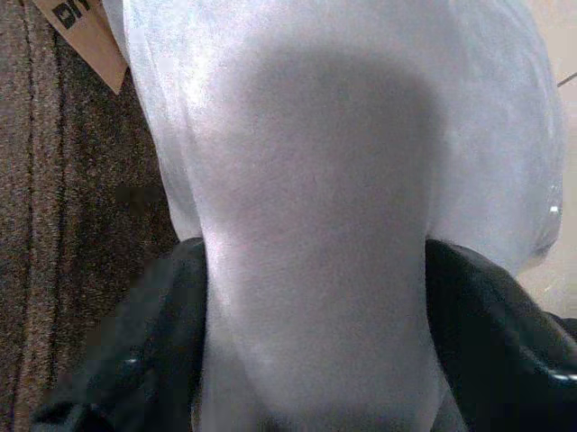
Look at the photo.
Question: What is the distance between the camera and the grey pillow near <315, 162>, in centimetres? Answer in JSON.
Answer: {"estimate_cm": 7.4}

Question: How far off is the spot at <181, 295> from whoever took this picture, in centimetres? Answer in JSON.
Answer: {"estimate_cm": 7.2}

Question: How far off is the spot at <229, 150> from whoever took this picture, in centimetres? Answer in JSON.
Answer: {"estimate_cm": 7.6}

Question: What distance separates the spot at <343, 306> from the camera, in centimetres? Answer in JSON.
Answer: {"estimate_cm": 7.6}

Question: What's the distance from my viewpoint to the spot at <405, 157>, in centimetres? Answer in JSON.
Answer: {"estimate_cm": 7.9}

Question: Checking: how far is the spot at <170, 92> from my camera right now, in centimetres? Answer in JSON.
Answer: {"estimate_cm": 8.6}

